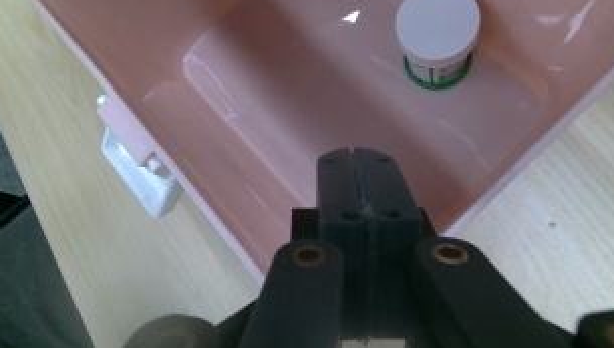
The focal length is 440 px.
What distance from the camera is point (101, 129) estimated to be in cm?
32.5

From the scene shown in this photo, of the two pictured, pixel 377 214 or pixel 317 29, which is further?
pixel 317 29

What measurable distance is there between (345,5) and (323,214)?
22.9cm

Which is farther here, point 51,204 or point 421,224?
point 51,204

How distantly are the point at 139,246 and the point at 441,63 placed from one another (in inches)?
8.95

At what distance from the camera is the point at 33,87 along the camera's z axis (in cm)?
35.2

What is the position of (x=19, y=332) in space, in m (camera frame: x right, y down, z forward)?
(-0.259, 0.143, 0.400)

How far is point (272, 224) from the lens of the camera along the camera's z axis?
27.6 cm

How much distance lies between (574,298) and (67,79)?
37.5cm

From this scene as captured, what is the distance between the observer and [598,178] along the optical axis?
23.1 centimetres

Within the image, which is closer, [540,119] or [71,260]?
[540,119]

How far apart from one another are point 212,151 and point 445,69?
0.155m

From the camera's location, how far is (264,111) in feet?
0.939

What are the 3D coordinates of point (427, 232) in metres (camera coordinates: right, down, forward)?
(0.024, 0.012, 0.088)

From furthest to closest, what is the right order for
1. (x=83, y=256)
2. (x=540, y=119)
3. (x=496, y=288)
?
(x=83, y=256)
(x=540, y=119)
(x=496, y=288)

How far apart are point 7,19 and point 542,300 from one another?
1.490ft

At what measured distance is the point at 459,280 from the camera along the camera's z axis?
67 mm

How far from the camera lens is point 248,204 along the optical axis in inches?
11.04

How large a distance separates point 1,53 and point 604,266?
0.463m

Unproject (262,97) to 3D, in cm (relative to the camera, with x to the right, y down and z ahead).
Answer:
(-2.9, -5.1, 28.8)

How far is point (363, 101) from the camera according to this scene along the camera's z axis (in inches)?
10.61

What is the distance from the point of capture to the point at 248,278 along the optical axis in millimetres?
278

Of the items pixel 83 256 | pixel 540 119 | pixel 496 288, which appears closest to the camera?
pixel 496 288
